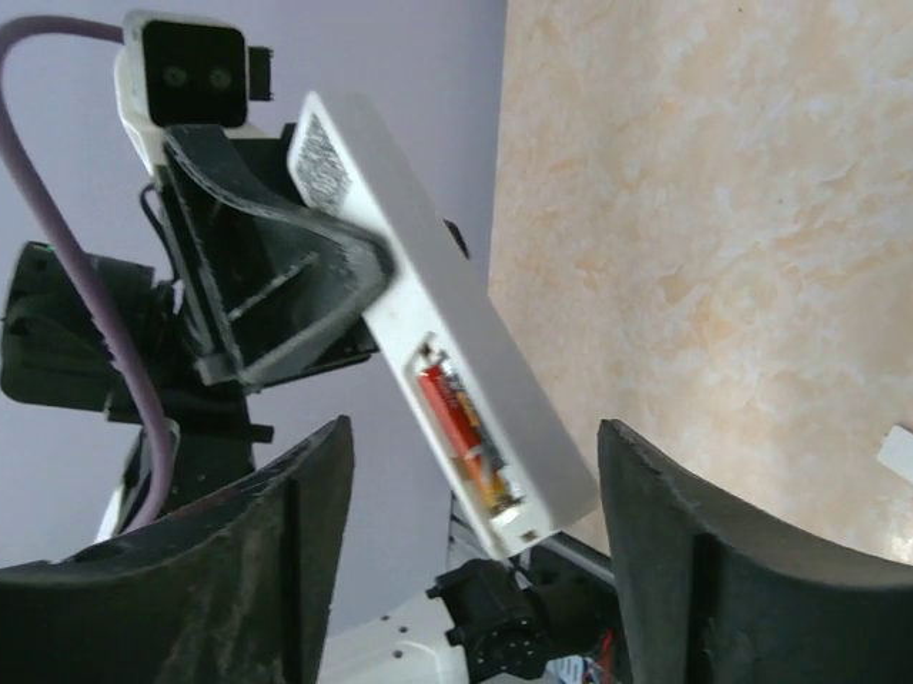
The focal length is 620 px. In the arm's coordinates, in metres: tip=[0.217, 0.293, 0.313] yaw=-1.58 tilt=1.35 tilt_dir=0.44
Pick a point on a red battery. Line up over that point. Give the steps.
Red battery: pixel (462, 425)
Going straight down, the gripper lands at: (500, 432)
Error right in the image ≈ -0.012 m
Error up in the image ≈ 0.002 m
Image right, in the arm's axes = (cos(yaw), sin(yaw)) = (cos(-1.58), sin(-1.58)) = (-0.009, -1.000)
Image up, in the arm's axes = (-sin(yaw), cos(yaw)) = (1.000, -0.009)
Move = error right × image right + error up × image up = -0.012 × (-0.009, -1.000) + 0.002 × (1.000, -0.009) = (0.002, 0.012) m
Target = tip + move = (0.217, 0.293) + (0.002, 0.012) = (0.219, 0.305) m
Length of the move = √(0.002² + 0.012²) = 0.012 m
Lined up before moving (within 0.02 m)? 0.012 < 0.02, so yes
